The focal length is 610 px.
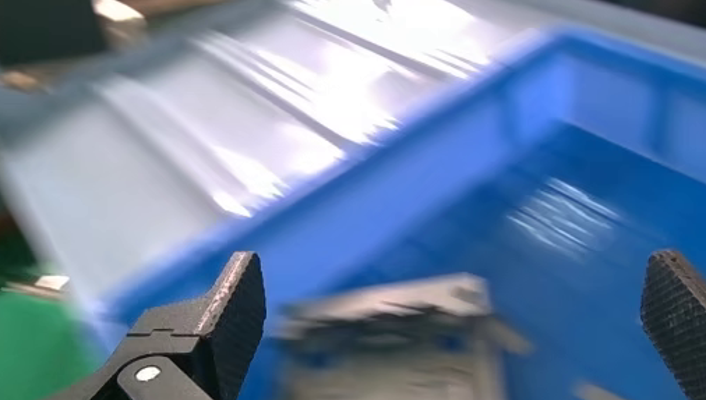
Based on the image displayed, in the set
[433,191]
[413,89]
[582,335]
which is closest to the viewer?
[582,335]

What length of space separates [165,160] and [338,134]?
0.148 metres

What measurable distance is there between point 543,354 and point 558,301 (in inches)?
1.41

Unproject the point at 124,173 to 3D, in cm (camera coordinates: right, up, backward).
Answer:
(-18.2, 2.1, -51.6)

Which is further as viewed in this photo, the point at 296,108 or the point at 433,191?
the point at 296,108

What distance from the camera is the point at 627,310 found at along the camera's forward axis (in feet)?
1.026

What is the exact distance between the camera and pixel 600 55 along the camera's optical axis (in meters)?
0.389

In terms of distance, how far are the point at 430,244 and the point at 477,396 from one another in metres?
0.112

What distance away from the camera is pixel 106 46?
193.5 centimetres

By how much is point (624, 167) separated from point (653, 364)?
15.4 centimetres

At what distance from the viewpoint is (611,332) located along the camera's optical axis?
304 mm

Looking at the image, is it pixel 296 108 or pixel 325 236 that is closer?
pixel 325 236

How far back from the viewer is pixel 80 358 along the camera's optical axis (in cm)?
71.5

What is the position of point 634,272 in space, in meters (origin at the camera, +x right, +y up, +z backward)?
(0.160, -0.041, -0.329)

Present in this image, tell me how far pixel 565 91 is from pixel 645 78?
6.5 cm

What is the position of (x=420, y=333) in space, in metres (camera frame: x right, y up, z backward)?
(0.037, -0.072, -0.322)

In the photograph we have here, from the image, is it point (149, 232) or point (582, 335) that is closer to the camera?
point (582, 335)

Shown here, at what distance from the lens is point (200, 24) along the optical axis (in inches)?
26.17

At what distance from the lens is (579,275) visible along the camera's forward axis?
1.102ft

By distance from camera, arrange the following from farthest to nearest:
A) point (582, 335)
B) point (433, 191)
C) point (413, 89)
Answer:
point (413, 89) → point (433, 191) → point (582, 335)

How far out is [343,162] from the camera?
0.344 m

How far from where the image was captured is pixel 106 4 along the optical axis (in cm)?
217.7

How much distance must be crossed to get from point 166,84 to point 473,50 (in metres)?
0.296
